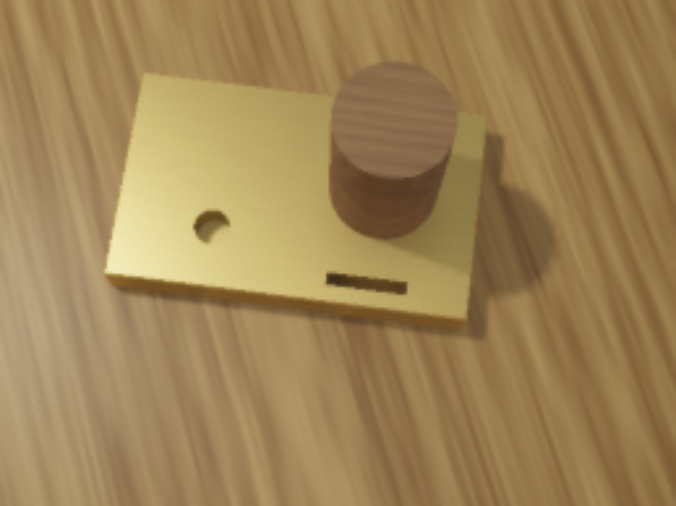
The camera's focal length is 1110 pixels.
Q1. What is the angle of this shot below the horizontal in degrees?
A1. approximately 72°

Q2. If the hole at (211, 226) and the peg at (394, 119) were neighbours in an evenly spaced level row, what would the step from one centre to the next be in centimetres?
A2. approximately 6.1 cm

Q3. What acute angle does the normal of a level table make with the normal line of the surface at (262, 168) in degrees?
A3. approximately 0°

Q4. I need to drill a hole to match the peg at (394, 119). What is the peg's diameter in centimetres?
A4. approximately 3.8 cm

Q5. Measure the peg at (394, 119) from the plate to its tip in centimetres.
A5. approximately 5.7 cm

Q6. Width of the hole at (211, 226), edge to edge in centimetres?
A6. approximately 1.3 cm

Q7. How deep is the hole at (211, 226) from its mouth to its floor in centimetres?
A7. approximately 1.2 cm

